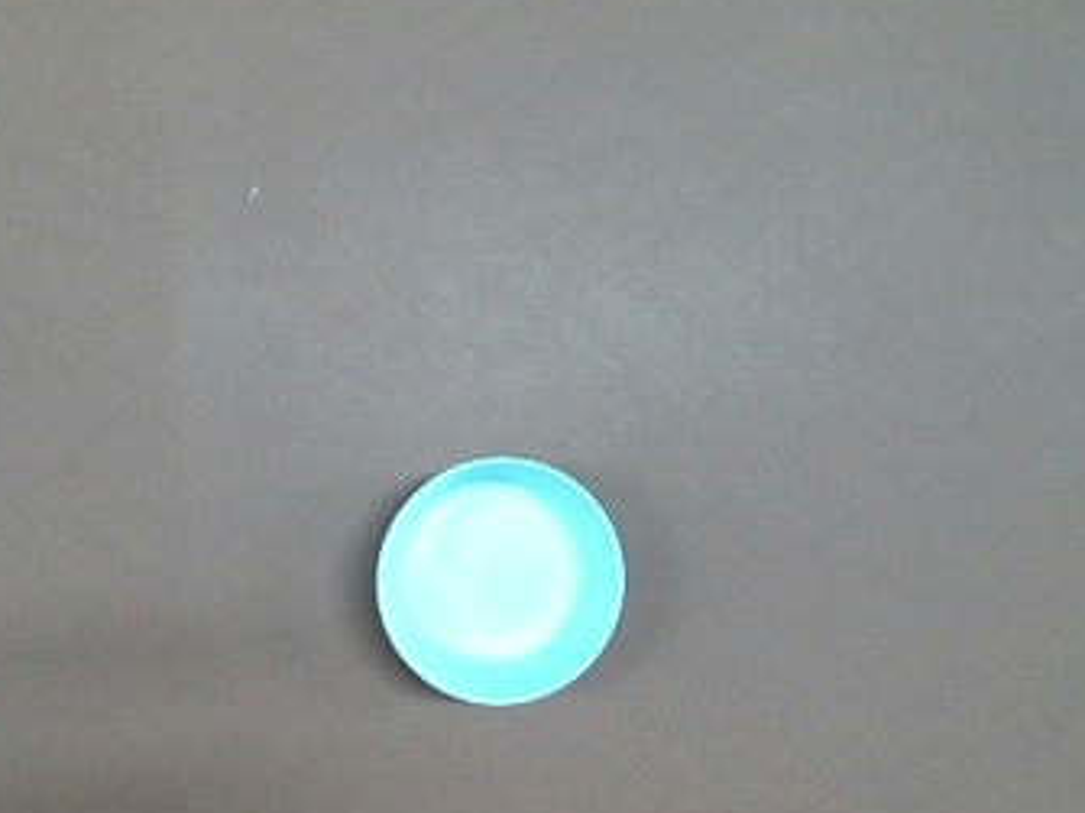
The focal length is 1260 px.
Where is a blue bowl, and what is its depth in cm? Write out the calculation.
Pixel: (503, 578)
Edges: (377, 581), (623, 581)
Size in the image = 623 − 377 = 246 px
Physical size ≈ 12.3 cm
Depth = focal length × physical size / size in the image = 1260 × 12.3 / 246 = 63.0 cm
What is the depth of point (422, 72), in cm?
62.0
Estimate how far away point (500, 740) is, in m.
0.662
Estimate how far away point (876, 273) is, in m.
0.638
